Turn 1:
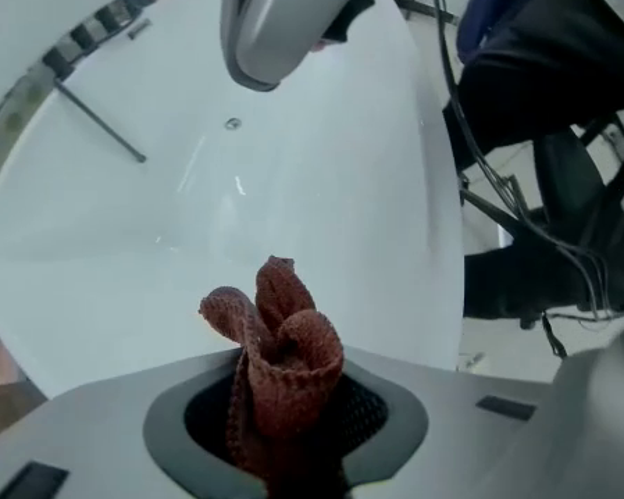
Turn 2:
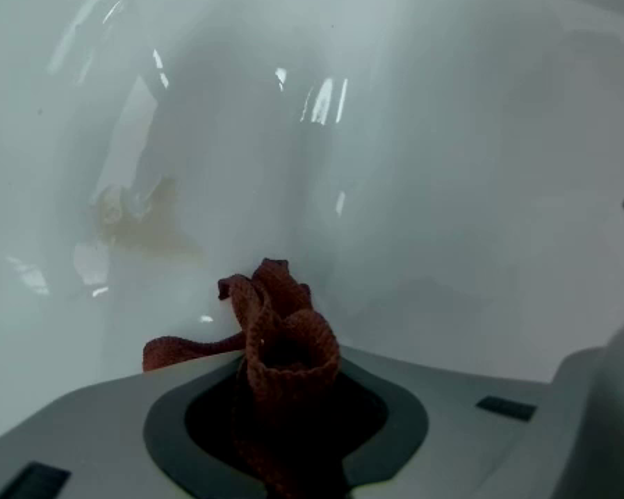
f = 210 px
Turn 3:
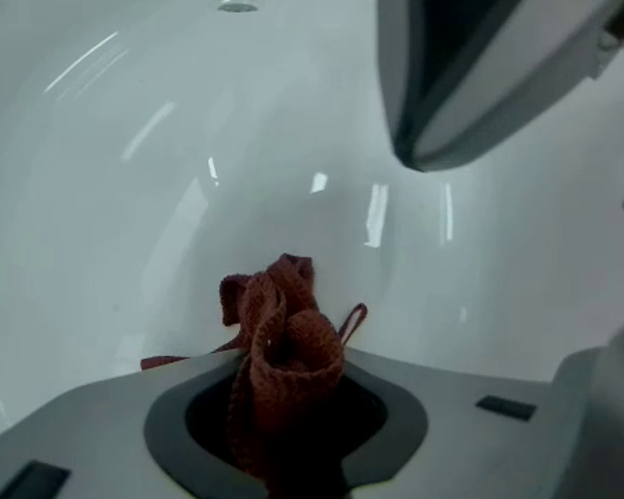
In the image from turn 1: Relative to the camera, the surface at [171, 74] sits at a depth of 44.6 centimetres.
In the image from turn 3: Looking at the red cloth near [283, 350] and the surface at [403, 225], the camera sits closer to the red cloth near [283, 350].
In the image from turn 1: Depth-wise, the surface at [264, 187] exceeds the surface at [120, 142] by 26.9 centimetres.
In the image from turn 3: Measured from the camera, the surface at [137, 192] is 12.5 centimetres away.
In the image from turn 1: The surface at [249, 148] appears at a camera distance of 65.9 centimetres.
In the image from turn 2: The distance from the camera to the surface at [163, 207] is 10.5 centimetres.
